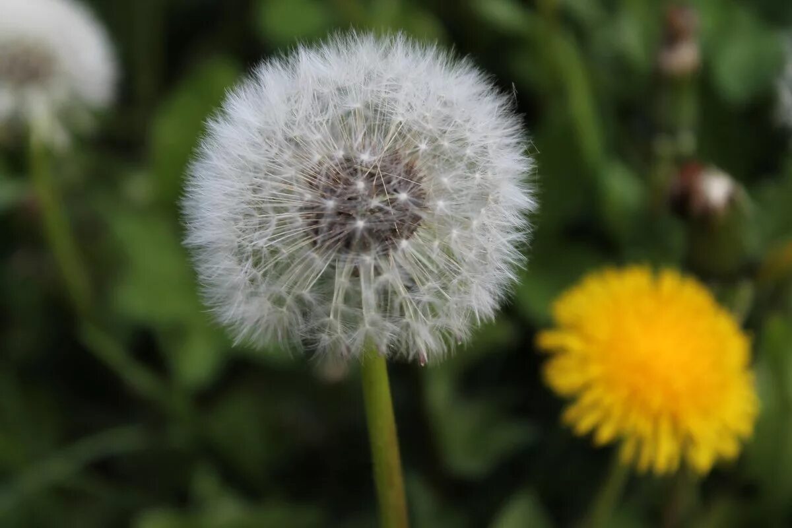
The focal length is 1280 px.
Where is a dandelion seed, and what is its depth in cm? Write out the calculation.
Location: (360, 198)
Edge pixels: (191, 246), (523, 151)
Apparent size = sqrt((523 - 191)^2 + (246 - 151)^2) = 345 px
True size: about 4.7 cm
Distance from the camera = focal length * true size / apparent size = 1280 * 4.7 / 345 = 17.4 cm
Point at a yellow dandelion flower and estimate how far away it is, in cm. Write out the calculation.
Location: (651, 368)
Edge pixels: (563, 294), (740, 443)
Apparent size = sqrt((740 - 563)^2 + (443 - 294)^2) = 231 px
True size: about 3.8 cm
Distance from the camera = focal length * true size / apparent size = 1280 * 3.8 / 231 = 21.1 cm
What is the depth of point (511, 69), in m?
0.283
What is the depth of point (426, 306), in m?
0.172
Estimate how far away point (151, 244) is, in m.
0.260
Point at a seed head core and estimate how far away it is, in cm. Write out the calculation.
Location: (363, 202)
Edge pixels: (302, 214), (424, 191)
Apparent size = sqrt((424 - 302)^2 + (214 - 191)^2) = 124 px
True size: about 1.7 cm
Distance from the camera = focal length * true size / apparent size = 1280 * 1.7 / 124 = 17.5 cm
